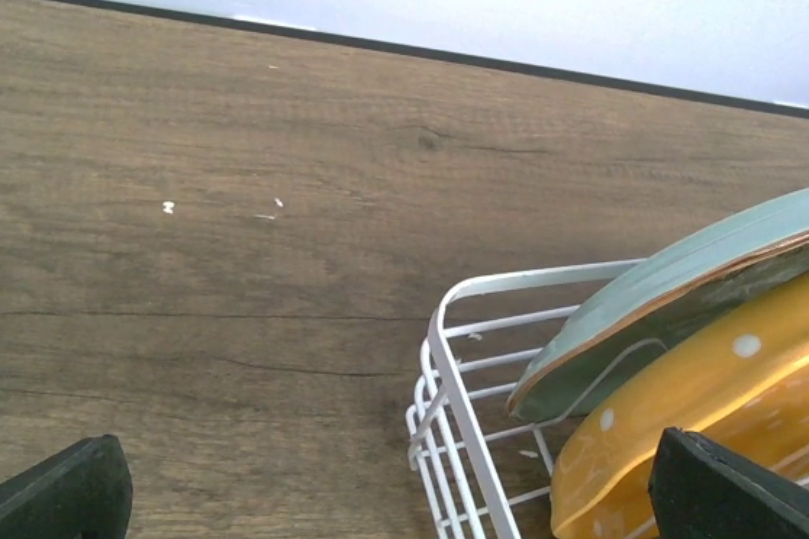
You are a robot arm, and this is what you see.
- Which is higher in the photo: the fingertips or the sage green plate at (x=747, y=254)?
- In the photo, the sage green plate at (x=747, y=254) appears higher than the fingertips.
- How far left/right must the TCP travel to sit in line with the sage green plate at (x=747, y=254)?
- Compared with the fingertips, the sage green plate at (x=747, y=254) sits off to the side by 9.5cm right.
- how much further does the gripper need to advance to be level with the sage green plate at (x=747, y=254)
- Along the gripper's pointing direction, the sage green plate at (x=747, y=254) lies ahead of the fingertips by 6.5cm.
